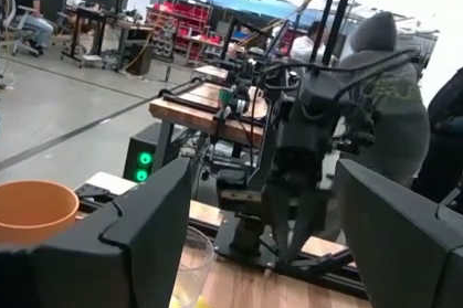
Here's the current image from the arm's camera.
<question>Robot, how far forward along the gripper's axis is the orange cup from your fingertips? No need to be exact.</question>
<answer>19 centimeters.</answer>
<question>Is it a move to the right to line the TCP up with the orange cup? Write 1 for yes and 0 for no.</question>
<answer>0</answer>
<question>Please tell me if, in the camera image, the end effector must shift up or down to be aimed at the orange cup.</question>
<answer>Down.</answer>
